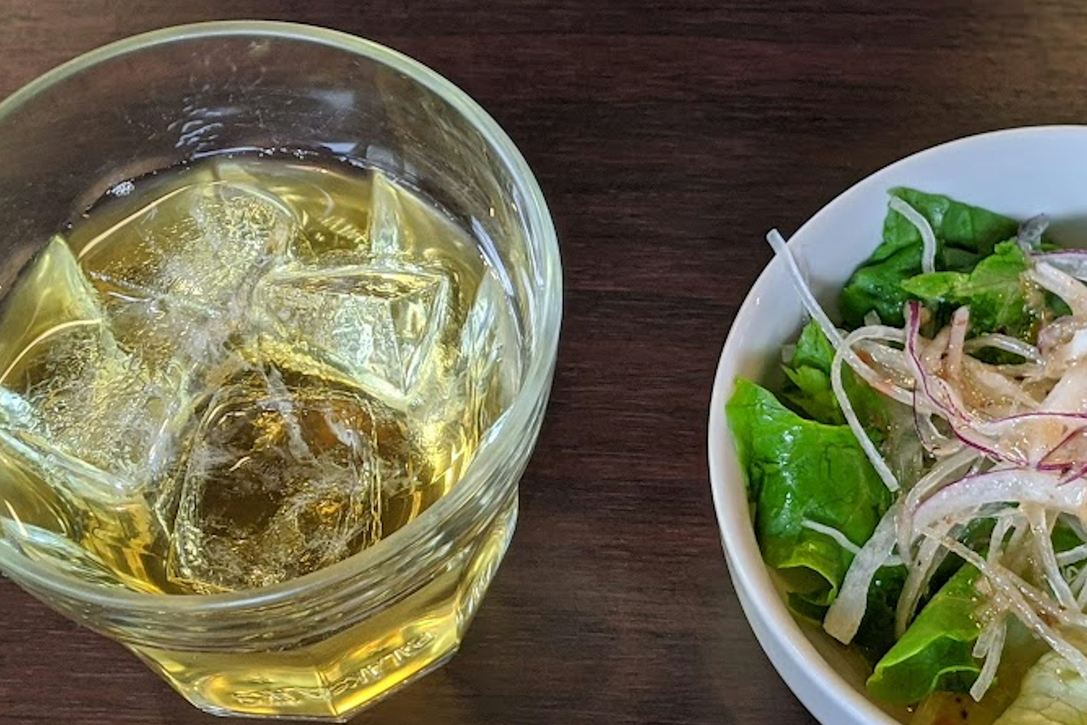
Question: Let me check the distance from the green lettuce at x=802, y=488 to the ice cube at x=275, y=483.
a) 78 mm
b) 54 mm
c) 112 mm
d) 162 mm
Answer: a

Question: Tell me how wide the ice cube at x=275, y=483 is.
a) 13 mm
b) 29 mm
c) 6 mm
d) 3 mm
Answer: b

